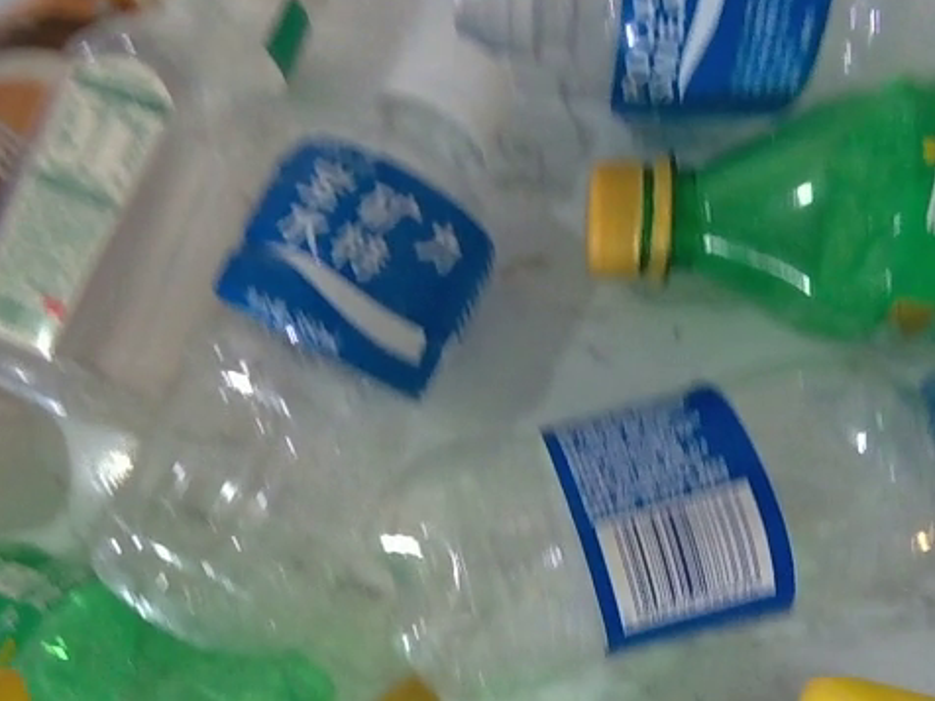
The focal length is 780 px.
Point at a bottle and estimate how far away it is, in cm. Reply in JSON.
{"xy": [882, 215], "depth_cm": 16.1}
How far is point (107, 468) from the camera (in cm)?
24.7
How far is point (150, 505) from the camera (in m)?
0.186
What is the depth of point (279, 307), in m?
0.176
